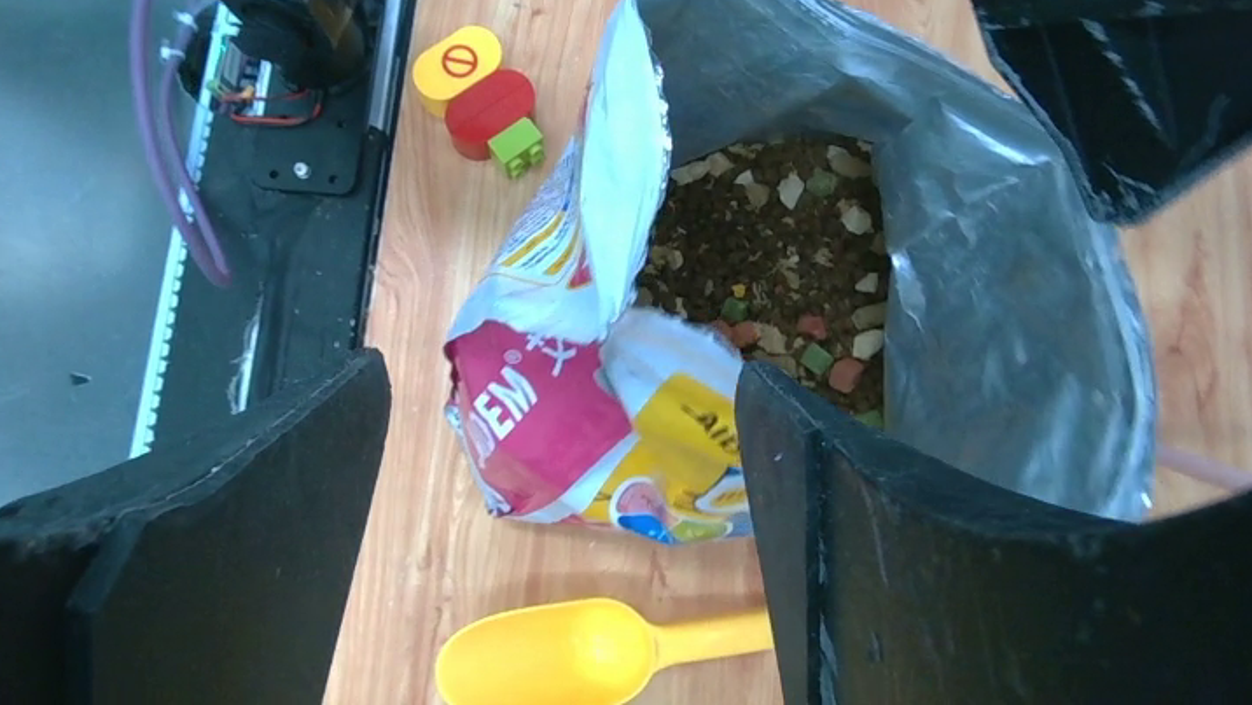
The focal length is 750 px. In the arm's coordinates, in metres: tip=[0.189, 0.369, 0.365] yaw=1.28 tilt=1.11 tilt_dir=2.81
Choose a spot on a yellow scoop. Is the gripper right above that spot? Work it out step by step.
Yellow scoop: at (562, 653)
Where the gripper would land: (544, 419)
Error right in the image ≈ 0.013 m
Error up in the image ≈ -0.127 m
Image right, in the arm's axes = (cos(yaw), sin(yaw)) = (cos(1.28), sin(1.28)) = (0.287, 0.958)
Image up, in the arm's axes = (-sin(yaw), cos(yaw)) = (-0.958, 0.287)
Move = error right × image right + error up × image up = 0.013 × (0.287, 0.958) + (-0.127) × (-0.958, 0.287) = (0.125, -0.024) m
New position = tip + move = (0.189, 0.369) + (0.125, -0.024) = (0.314, 0.345) m
Length of the move = √(0.125² + (-0.024)²) = 0.127 m
Lined up (within 0.02 m)? 0.127 ≥ 0.02, so no
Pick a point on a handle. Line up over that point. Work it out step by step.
Handle: at (728, 635)
Where the gripper would land: (544, 419)
Error right in the image ≈ 0.113 m
Error up in the image ≈ -0.122 m
Image right, in the arm's axes = (cos(yaw), sin(yaw)) = (cos(1.28), sin(1.28)) = (0.287, 0.958)
Image up, in the arm's axes = (-sin(yaw), cos(yaw)) = (-0.958, 0.287)
Move = error right × image right + error up × image up = 0.113 × (0.287, 0.958) + (-0.122) × (-0.958, 0.287) = (0.149, 0.073) m
New position = tip + move = (0.189, 0.369) + (0.149, 0.073) = (0.338, 0.442) m
Length of the move = √(0.149² + 0.073²) = 0.166 m
Lined up before the move (within 0.02 m)? 0.166 ≥ 0.02, so no
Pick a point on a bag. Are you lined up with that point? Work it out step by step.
Bag: at (737, 58)
Where the gripper would land: (544, 419)
Error right in the image ≈ 0.070 m
Error up in the image ≈ 0.129 m
Image right, in the arm's axes = (cos(yaw), sin(yaw)) = (cos(1.28), sin(1.28)) = (0.287, 0.958)
Image up, in the arm's axes = (-sin(yaw), cos(yaw)) = (-0.958, 0.287)
Move = error right × image right + error up × image up = 0.070 × (0.287, 0.958) + 0.129 × (-0.958, 0.287) = (-0.103, 0.104) m
New position = tip + move = (0.189, 0.369) + (-0.103, 0.104) = (0.086, 0.473) m
Length of the move = √((-0.103)² + 0.104²) = 0.146 m
Lined up (within 0.02 m)? 0.146 ≥ 0.02, so no
